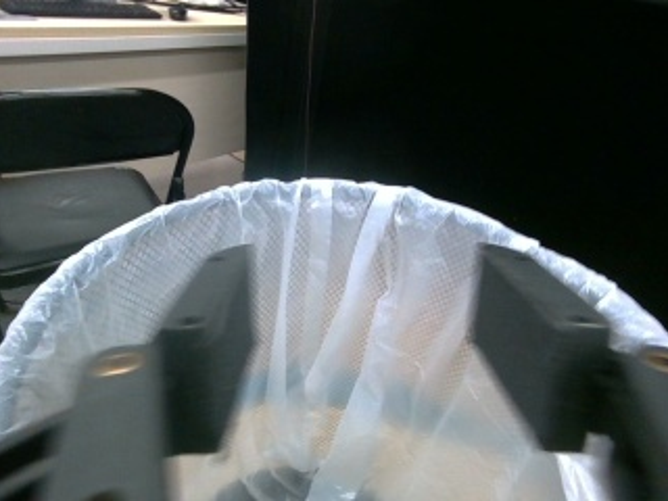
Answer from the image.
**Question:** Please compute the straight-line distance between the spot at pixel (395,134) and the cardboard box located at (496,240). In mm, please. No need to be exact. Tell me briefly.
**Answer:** I don't see any cardboard box in this image.

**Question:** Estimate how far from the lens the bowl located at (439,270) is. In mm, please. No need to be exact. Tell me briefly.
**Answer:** This image doesn't seem to have a bowl in it.

